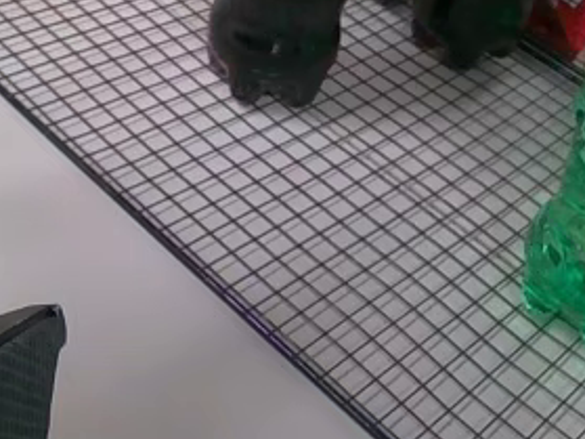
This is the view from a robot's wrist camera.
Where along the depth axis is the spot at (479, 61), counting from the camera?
Approx. 46 centimeters.
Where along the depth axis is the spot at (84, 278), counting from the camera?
Approx. 29 centimeters.
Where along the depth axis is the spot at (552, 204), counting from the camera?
Approx. 32 centimeters.
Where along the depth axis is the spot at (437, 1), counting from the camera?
Approx. 44 centimeters.
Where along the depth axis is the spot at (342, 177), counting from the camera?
Approx. 37 centimeters.
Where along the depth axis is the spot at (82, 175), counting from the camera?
Approx. 33 centimeters.
